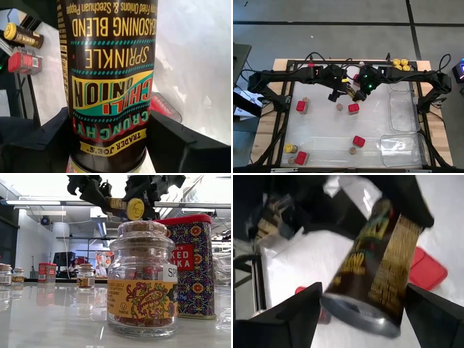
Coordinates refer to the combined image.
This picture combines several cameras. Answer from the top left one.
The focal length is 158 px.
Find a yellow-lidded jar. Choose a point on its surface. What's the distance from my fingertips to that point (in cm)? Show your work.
Where the fingertips would meet: at (108, 113), depth ≈ 10.9 cm
Yellow-lidded jar: at (107, 72), depth ≈ 6.8 cm
Forward = object depth − fingertip depth = 6.8 − 10.9 = -4.1 cm
Right of the fingertips ≈ -0.4 cm
Down from the fingertips ≈ -2.5 cm
Straight-line distance = √(forward² + right² + down²) = √((-4.1)² + (-0.4)² + (-2.5)²) = 4.8 cm
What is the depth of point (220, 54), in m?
0.226
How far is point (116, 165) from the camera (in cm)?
8.3
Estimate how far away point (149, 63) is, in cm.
7.5
